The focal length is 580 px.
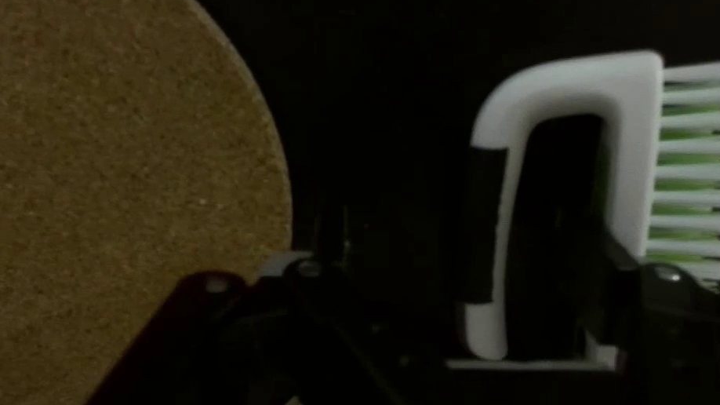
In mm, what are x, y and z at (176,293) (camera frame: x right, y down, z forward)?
(-36, 18, 113)

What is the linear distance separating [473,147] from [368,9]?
1.97 inches

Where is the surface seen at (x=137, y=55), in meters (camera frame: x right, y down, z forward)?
(-0.064, -0.043, 0.162)

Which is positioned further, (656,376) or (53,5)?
(53,5)

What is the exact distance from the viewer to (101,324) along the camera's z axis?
0.188 metres

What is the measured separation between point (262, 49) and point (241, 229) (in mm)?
56

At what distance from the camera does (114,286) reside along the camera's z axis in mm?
185

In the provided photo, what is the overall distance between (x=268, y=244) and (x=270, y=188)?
0.73 inches

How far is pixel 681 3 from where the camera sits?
0.161 meters

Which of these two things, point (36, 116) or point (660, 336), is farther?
point (36, 116)

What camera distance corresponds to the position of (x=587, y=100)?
0.498 feet

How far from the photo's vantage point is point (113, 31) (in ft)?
0.525

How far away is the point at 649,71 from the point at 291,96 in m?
0.097

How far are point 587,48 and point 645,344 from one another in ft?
0.326

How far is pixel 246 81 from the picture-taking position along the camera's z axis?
0.166 m

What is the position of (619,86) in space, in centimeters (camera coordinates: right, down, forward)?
(6.6, -3.0, 14.8)

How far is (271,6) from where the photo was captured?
163 millimetres

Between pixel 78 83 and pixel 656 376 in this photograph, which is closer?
pixel 656 376

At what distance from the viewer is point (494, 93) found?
161mm

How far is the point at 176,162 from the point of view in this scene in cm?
17.3

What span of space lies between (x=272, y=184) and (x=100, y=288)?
0.067m
